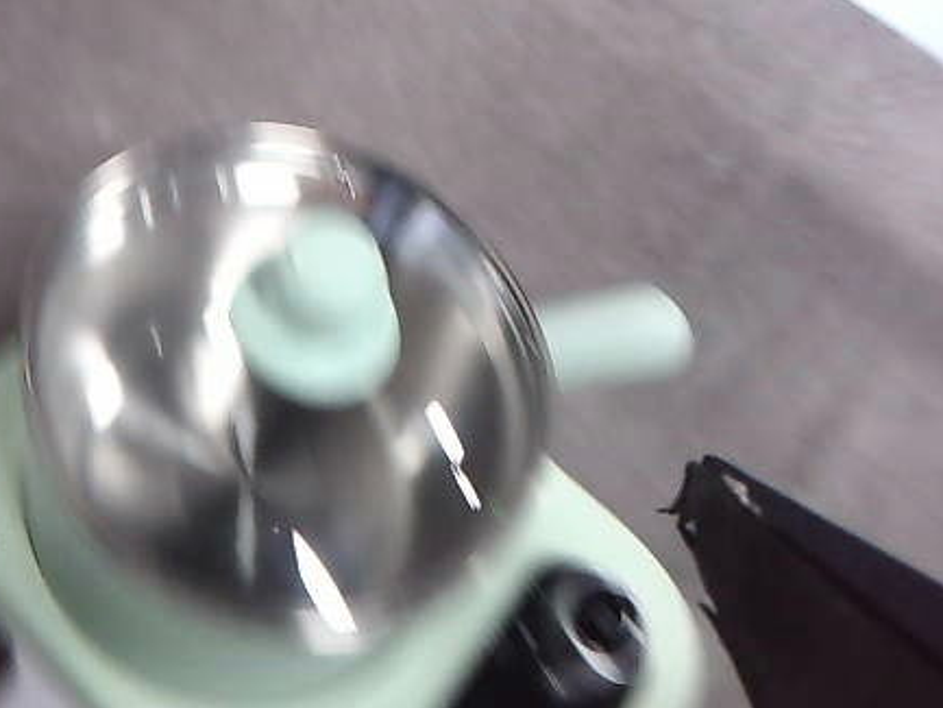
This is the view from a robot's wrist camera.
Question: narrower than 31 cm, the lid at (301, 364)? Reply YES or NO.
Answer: YES

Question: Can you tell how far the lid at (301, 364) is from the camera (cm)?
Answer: 26.8

